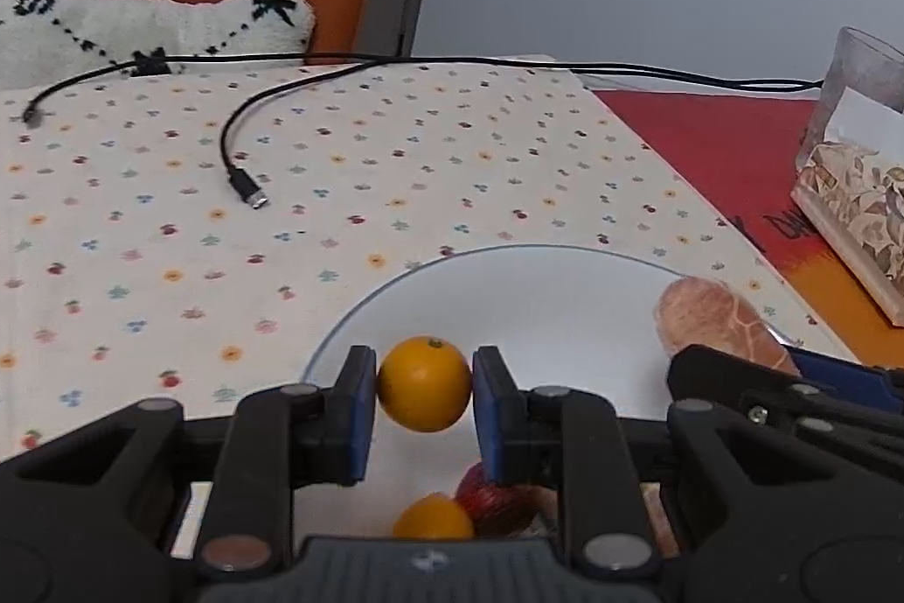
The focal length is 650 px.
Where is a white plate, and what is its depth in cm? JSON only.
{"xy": [567, 316], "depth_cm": 24.3}
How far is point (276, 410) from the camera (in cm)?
9.6
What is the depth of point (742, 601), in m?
0.048
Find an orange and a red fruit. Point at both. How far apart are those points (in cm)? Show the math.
Orange: at (422, 382), depth: about 14.8 cm
Red fruit: at (500, 509), depth: about 17.2 cm
Difference in the image plane: about 5.0 cm
Depth difference = 17.2 - 14.8 = 2.4 cm
Total distance = sqrt(difference in the image plane^2 + depth difference^2) = sqrt(5.0^2 + 2.4^2) = 5.5 cm
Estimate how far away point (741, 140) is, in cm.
49.2
